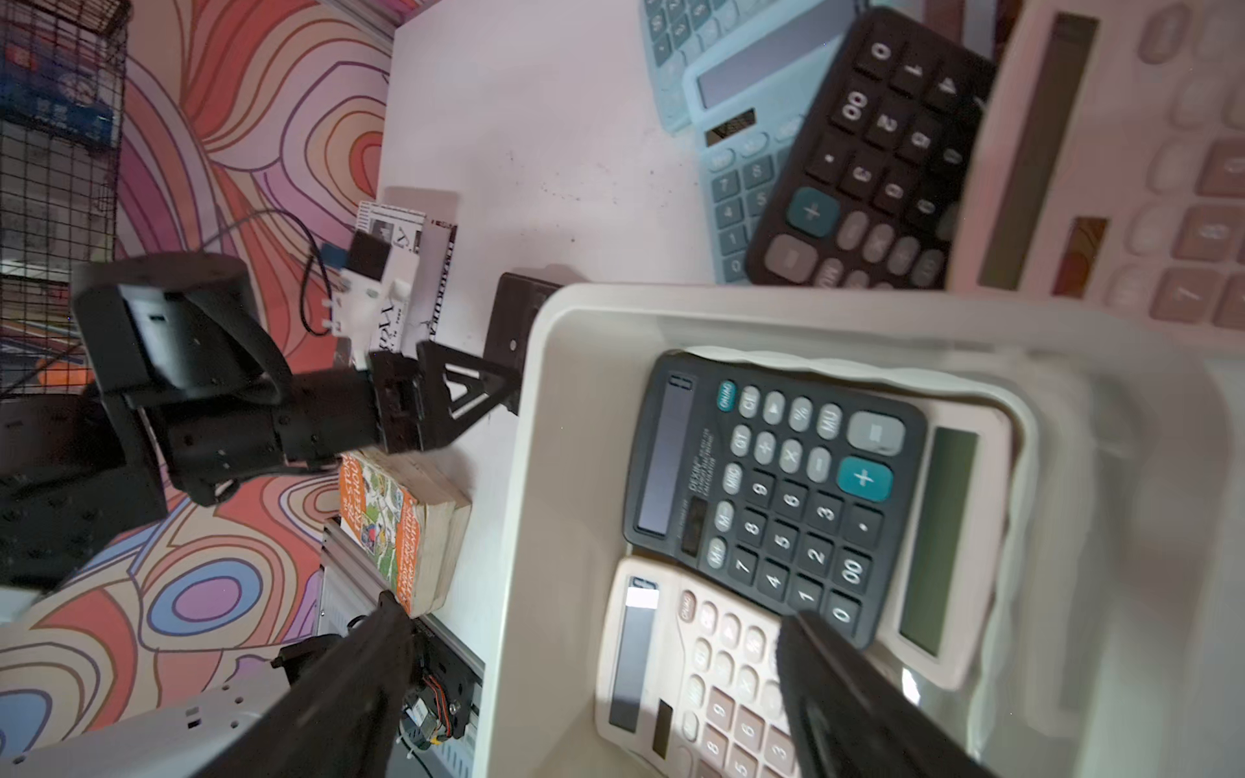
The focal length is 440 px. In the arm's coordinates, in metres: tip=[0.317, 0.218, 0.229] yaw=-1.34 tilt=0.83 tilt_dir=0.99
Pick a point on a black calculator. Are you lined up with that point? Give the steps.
Black calculator: at (775, 463)
Where the gripper would land if it went straight down: (799, 520)
Gap right in the image ≈ -0.011 m
Gap up in the image ≈ 0.028 m
Image right, in the arm's axes = (cos(yaw), sin(yaw)) = (cos(-1.34), sin(-1.34)) = (0.229, -0.973)
Image up, in the arm's axes = (-sin(yaw), cos(yaw)) = (0.973, 0.229)
Move = gap right × image right + gap up × image up = -0.011 × (0.229, -0.973) + 0.028 × (0.973, 0.229) = (0.025, 0.017) m
Goal = tip + move = (0.317, 0.218) + (0.025, 0.017) = (0.342, 0.235) m
Length of the move = √(0.025² + 0.017²) = 0.030 m
Lined up (within 0.02 m)? 0.030 ≥ 0.02, so no
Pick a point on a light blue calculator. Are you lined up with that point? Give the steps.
Light blue calculator: at (749, 87)
Where the gripper would land if it went straight down: (799, 520)
Gap right in the image ≈ -0.022 m
Gap up in the image ≈ 0.249 m
Image right, in the arm's axes = (cos(yaw), sin(yaw)) = (cos(-1.34), sin(-1.34)) = (0.229, -0.973)
Image up, in the arm's axes = (-sin(yaw), cos(yaw)) = (0.973, 0.229)
Move = gap right × image right + gap up × image up = -0.022 × (0.229, -0.973) + 0.249 × (0.973, 0.229) = (0.237, 0.078) m
Goal = tip + move = (0.317, 0.218) + (0.237, 0.078) = (0.554, 0.296) m
Length of the move = √(0.237² + 0.078²) = 0.250 m
Lined up (within 0.02 m)? 0.250 ≥ 0.02, so no
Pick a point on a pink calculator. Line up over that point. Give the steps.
Pink calculator: at (1104, 192)
Where the gripper would land if it went straight down: (799, 520)
Gap right in the image ≈ 0.119 m
Gap up in the image ≈ 0.132 m
Image right, in the arm's axes = (cos(yaw), sin(yaw)) = (cos(-1.34), sin(-1.34)) = (0.229, -0.973)
Image up, in the arm's axes = (-sin(yaw), cos(yaw)) = (0.973, 0.229)
Move = gap right × image right + gap up × image up = 0.119 × (0.229, -0.973) + 0.132 × (0.973, 0.229) = (0.156, -0.086) m
Goal = tip + move = (0.317, 0.218) + (0.156, -0.086) = (0.473, 0.132) m
Length of the move = √(0.156² + (-0.086)²) = 0.178 m
Lined up already (within 0.02 m)? 0.178 ≥ 0.02, so no
